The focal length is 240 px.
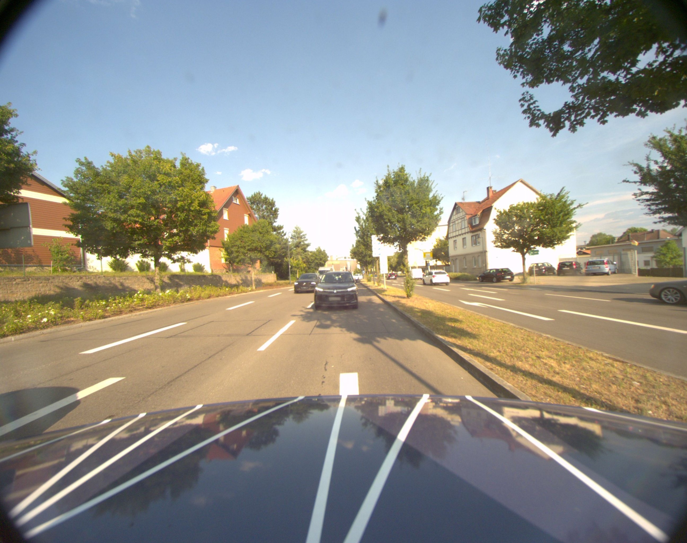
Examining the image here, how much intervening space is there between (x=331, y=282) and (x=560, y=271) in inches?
1071

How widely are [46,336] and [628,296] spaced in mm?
23535

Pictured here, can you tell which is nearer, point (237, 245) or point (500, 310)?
point (500, 310)

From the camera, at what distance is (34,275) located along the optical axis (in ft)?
51.2

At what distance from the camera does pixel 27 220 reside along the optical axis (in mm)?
7605

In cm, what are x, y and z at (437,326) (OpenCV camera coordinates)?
(250, 140, 652)

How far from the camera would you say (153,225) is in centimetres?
1198

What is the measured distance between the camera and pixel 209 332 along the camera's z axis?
7.20 meters

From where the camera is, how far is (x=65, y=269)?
1790cm

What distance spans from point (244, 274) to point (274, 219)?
14.1 metres

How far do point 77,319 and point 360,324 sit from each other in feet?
32.8

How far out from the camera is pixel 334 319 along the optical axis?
8.73m

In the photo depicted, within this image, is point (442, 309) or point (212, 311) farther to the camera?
point (212, 311)

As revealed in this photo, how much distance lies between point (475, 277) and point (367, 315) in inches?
994

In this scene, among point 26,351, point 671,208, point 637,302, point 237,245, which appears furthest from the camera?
point 237,245

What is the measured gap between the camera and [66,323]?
828 centimetres

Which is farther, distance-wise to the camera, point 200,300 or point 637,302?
point 200,300

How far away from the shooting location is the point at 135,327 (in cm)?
839

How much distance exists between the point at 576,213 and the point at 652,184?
9509mm

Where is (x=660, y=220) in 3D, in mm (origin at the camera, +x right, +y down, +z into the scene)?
(14602, -2499, 11179)

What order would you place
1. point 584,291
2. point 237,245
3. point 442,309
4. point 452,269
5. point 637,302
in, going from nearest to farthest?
point 442,309
point 637,302
point 584,291
point 237,245
point 452,269

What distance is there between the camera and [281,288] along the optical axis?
26288 millimetres

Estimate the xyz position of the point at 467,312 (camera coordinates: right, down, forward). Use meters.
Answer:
(4.56, 1.43, 8.97)
